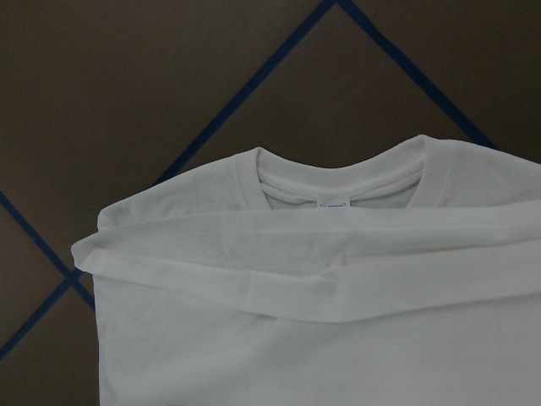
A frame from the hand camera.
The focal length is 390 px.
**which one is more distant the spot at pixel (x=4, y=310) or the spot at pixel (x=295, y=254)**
the spot at pixel (x=4, y=310)

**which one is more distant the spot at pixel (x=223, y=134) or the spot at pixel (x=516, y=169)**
the spot at pixel (x=223, y=134)

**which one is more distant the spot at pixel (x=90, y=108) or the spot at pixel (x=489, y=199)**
the spot at pixel (x=90, y=108)

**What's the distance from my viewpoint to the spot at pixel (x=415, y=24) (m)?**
0.339 m

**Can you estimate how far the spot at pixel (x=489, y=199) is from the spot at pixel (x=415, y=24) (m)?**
0.163 m

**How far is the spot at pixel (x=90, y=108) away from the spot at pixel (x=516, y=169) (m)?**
0.405 m

